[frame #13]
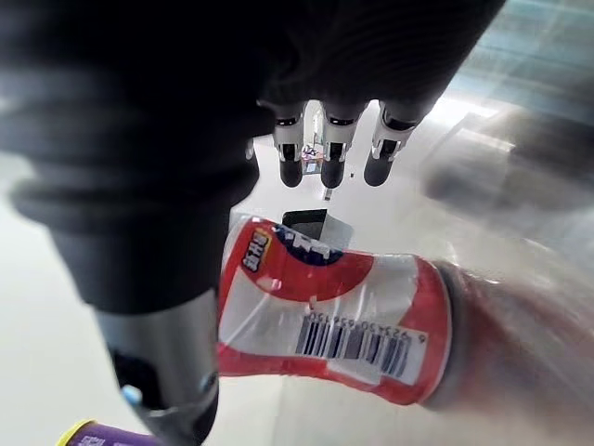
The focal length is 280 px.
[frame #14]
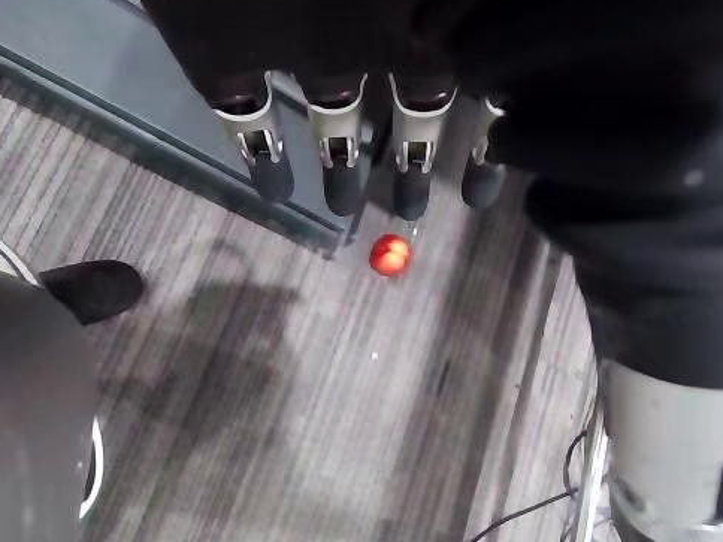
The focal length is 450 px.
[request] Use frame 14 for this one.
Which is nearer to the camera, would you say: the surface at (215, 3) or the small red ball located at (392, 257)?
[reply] the surface at (215, 3)
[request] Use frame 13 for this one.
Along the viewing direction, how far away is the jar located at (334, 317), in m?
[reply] 0.125m
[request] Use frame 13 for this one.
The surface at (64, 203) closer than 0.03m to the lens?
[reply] no
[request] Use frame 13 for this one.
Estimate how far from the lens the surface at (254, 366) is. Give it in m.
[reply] 0.119m
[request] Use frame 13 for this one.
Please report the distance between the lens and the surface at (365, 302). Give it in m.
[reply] 0.130m
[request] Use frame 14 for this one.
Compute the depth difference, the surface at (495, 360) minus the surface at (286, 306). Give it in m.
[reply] 0.081m
